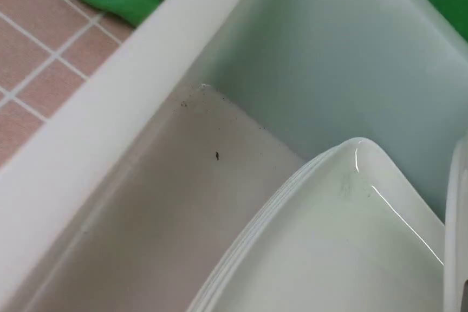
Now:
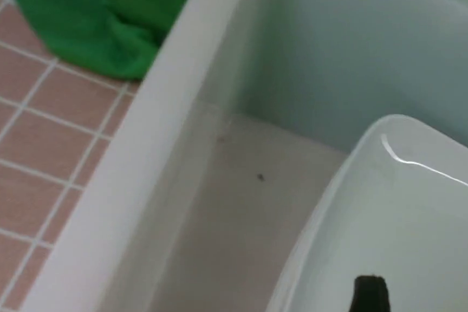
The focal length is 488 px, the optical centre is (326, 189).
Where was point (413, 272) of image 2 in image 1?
[345, 290]
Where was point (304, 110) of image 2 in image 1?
[276, 104]
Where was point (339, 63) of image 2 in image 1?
[330, 68]
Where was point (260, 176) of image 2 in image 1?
[216, 155]
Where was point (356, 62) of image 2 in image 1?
[346, 73]
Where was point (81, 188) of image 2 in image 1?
[20, 105]
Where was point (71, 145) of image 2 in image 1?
[22, 56]
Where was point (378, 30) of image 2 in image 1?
[379, 49]
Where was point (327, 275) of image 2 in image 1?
[267, 269]
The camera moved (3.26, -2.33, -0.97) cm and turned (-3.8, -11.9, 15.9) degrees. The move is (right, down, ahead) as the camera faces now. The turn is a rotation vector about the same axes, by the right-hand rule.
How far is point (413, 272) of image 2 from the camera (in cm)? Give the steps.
Match in image 1: (345, 290)
Lens distortion: small
Corrected for the turn = (345, 290) rotated by (3.8, 11.9, -15.9) degrees = (470, 236)
Shift in x = 470 - 413 = 57 px
Pixels from centre = 470 - 326 = 144 px
Depth = (focal length * move right - pixels from centre * move ahead) / shift = (488 * 3.26 - 144 * (-0.97)) / 57 = (1590.88 - (-139.68)) / 57 = 1730.56 / 57 = 30.4 cm
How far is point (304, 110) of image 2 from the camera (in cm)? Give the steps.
Match in image 1: (276, 104)
Lens distortion: small
Corrected for the turn = (276, 104) rotated by (3.8, 11.9, -15.9) degrees = (350, 74)
Shift in x = 350 - 304 = 46 px
Pixels from centre = 350 - 326 = 24 px
Depth = (focal length * move right - pixels from centre * move ahead) / shift = (488 * 3.26 - 24 * (-0.97)) / 46 = (1590.88 - (-23.28)) / 46 = 1614.16 / 46 = 35.1 cm
